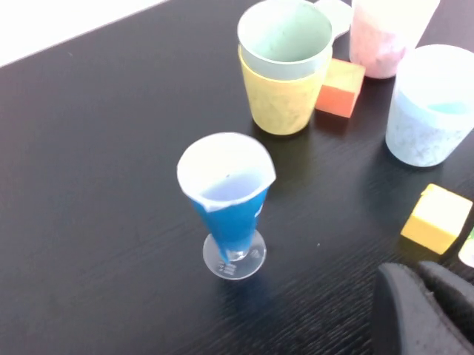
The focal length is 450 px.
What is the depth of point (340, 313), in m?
0.353
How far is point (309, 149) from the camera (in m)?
0.449
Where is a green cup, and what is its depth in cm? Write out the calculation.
Position in the image: (285, 35)
Edges: (239, 40), (332, 40)
Apparent span = 332 - 239 = 93 px
True span ≈ 7.7 cm
Depth = focal length × true span / apparent span = 450 × 7.7 / 93 = 37.3 cm
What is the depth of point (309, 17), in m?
0.392
